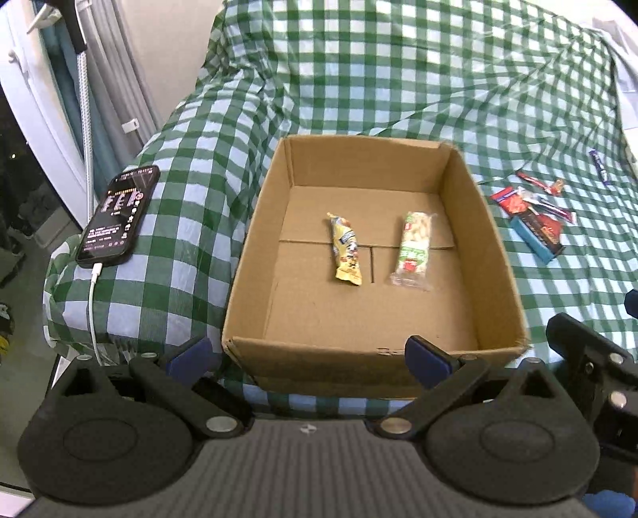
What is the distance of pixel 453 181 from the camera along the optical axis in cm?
39.4

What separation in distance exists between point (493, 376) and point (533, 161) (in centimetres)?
71.0

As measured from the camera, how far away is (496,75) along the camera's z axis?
476 mm

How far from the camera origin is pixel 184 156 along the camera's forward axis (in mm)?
366

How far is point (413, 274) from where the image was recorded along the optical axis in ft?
1.149

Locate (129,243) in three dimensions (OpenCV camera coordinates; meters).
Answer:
(-0.178, -0.021, 0.253)

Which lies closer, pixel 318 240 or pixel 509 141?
pixel 318 240

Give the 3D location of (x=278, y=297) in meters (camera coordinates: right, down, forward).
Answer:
(-0.039, 0.040, 0.368)

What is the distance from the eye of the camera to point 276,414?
33.6cm

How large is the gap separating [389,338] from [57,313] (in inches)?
14.24

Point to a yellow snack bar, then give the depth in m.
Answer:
(345, 250), 0.378 m

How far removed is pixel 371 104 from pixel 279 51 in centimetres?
24.6

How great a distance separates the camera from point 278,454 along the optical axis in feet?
0.163

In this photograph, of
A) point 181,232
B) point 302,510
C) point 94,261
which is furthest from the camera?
point 181,232

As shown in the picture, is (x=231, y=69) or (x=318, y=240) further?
(x=231, y=69)

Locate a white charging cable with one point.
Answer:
[91, 303]

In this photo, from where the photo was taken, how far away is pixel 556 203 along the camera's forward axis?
1.540 ft

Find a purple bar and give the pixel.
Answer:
(599, 165)

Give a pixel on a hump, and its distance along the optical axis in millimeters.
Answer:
[188,206], 325 millimeters

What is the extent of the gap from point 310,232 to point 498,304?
272 mm

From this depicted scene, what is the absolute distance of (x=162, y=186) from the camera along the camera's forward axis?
1.068 ft

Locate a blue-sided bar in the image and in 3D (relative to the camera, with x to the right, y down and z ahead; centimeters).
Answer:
(538, 234), at (39.6, -5.2, 40.0)

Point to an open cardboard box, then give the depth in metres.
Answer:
(495, 248), 0.276 metres
